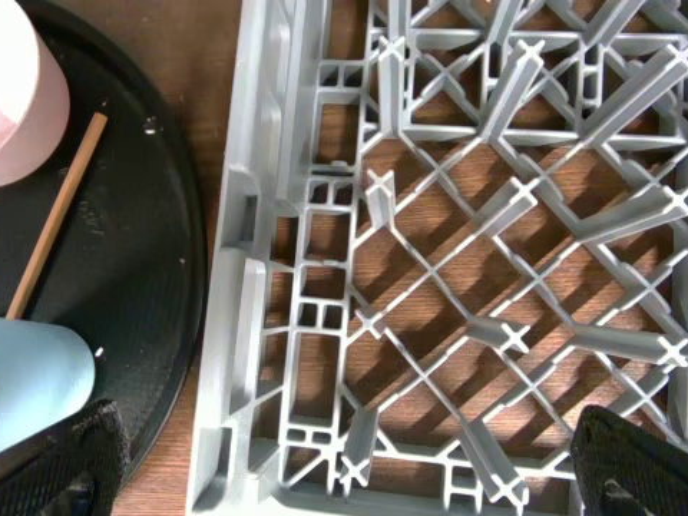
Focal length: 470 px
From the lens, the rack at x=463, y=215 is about 265 millimeters away.
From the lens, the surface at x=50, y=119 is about 265 millimeters away.
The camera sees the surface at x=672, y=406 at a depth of 236 millimeters.
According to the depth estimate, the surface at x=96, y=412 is 86 millimeters from the camera.
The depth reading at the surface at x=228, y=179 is 175 millimeters.
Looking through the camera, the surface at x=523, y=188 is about 168 millimeters away.
